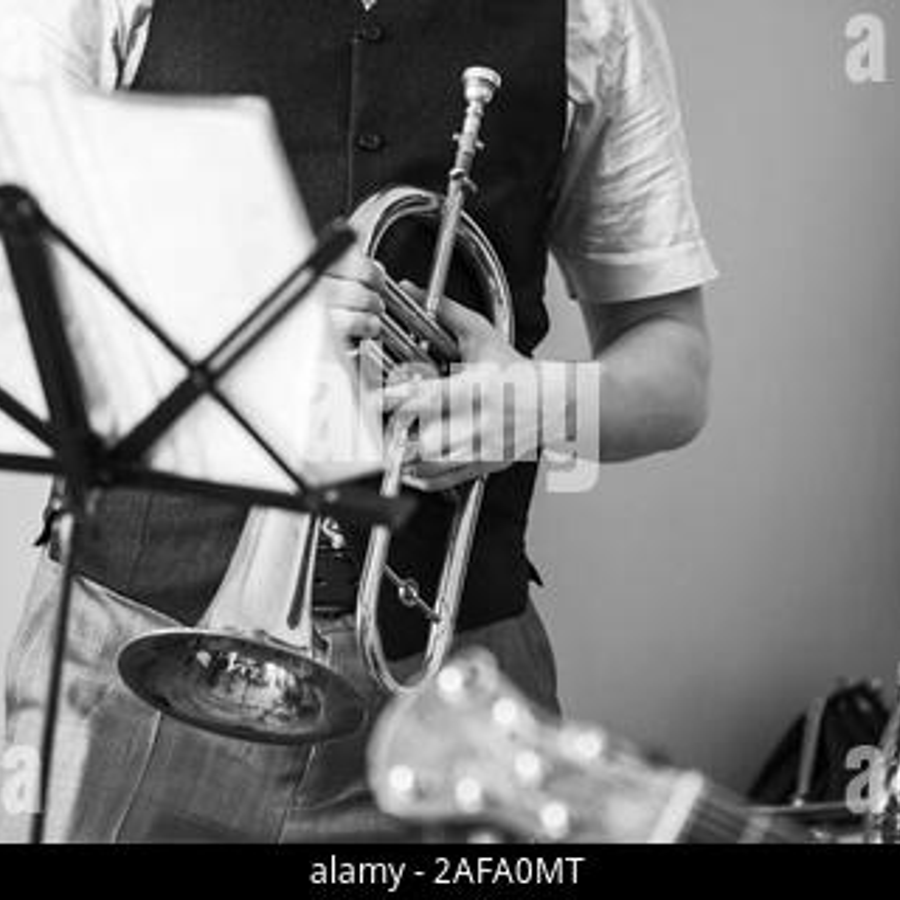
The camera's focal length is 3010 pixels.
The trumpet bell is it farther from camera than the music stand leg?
Yes.
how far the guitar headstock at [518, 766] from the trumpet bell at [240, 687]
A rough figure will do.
0.4m.
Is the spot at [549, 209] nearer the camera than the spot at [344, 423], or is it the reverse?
The spot at [344, 423].
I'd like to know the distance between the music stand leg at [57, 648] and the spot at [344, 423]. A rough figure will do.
0.2m.
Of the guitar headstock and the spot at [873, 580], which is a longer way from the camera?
The spot at [873, 580].
